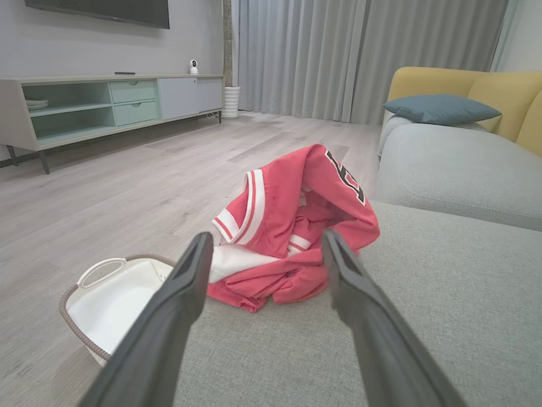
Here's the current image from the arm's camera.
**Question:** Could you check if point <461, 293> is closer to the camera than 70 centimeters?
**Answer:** Yes.

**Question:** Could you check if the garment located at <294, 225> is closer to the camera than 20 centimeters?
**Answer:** No.

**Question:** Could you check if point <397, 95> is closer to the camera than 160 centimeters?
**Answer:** No.

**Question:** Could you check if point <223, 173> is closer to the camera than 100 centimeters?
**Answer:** No.

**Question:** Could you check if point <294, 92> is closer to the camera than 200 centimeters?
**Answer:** No.

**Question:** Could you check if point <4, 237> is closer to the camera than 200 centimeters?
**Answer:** Yes.

